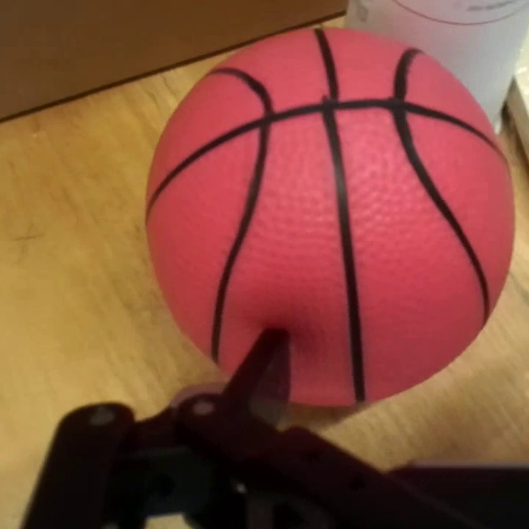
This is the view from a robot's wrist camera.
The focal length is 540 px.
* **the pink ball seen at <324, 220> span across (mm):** 106
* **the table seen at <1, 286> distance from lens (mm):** 226
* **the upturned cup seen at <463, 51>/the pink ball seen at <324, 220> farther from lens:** upturned cup
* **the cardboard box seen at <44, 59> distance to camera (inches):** 9.2
